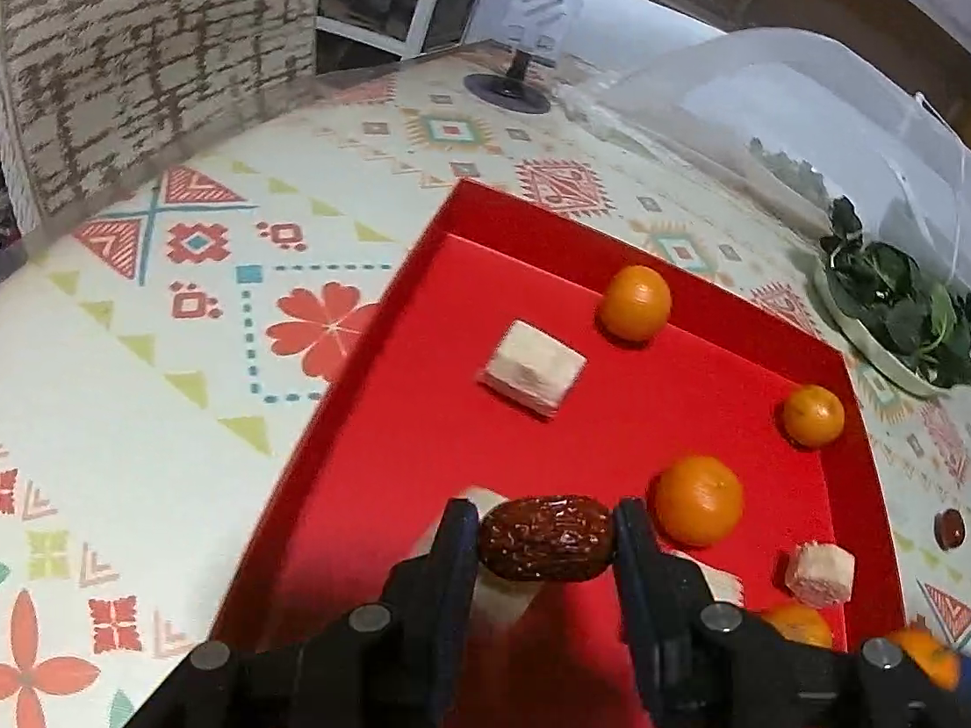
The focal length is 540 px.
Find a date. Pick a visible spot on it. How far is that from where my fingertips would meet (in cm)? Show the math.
Where the fingertips would meet: pixel (545, 514), depth ≈ 13.1 cm
Date: pixel (547, 550), depth ≈ 11.1 cm
Forward = object depth − fingertip depth = 11.1 − 13.1 = -2.0 cm
Right of the fingertips ≈ 0.0 cm
Down from the fingertips ≈ 0.3 cm
Total distance = √(forward² + right² + down²) = √((-2.0)² + 0.0² + 0.3²) = 2.0 cm
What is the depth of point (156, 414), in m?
0.154
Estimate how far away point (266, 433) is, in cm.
16.9
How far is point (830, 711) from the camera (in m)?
0.062
